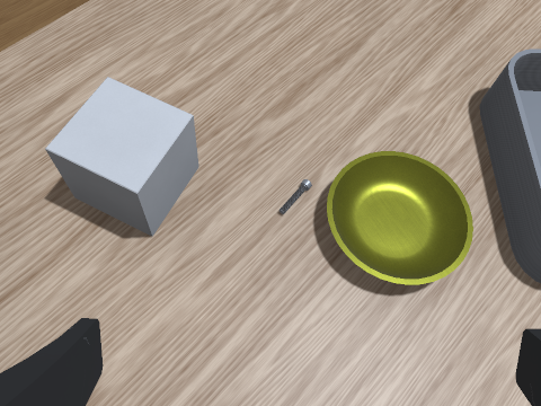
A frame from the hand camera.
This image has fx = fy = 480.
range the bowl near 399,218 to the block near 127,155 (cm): 15
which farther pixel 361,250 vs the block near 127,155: pixel 361,250
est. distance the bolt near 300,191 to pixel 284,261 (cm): 4
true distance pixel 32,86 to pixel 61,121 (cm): 4
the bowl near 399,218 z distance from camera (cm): 28
